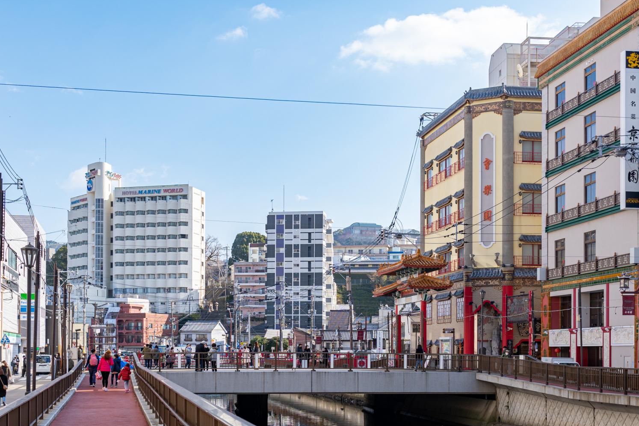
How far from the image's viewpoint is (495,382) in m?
42.7

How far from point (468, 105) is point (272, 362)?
78.4ft

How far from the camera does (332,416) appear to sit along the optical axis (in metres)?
59.3

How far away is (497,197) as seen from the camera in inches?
2299

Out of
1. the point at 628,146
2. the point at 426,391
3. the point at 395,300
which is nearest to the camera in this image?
the point at 628,146

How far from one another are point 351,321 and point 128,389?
39.0 meters

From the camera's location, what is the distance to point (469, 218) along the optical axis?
5929 cm

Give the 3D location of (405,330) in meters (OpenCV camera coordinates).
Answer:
(7.41, 10.14, 75.58)

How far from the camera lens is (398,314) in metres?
76.6

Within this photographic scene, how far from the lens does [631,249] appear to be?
4056 cm

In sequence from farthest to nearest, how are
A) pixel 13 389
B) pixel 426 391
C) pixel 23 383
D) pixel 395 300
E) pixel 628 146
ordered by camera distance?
pixel 395 300 > pixel 23 383 > pixel 13 389 > pixel 426 391 > pixel 628 146

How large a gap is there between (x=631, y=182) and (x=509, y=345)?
64.2ft

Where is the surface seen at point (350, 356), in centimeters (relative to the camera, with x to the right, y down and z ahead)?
(164, 746, 4570)

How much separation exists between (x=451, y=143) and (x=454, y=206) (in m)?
4.60

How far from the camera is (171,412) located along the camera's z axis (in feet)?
56.1

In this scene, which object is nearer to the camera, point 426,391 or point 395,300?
point 426,391

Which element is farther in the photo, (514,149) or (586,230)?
(514,149)

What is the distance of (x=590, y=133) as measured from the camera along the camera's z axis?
4595cm

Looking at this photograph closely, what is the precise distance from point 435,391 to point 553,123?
16.9 metres

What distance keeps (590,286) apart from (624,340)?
444 cm

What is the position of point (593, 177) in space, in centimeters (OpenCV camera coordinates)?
(1410, -184, 4543)

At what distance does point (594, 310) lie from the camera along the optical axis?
1805 inches

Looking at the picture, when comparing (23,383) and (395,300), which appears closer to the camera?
(23,383)
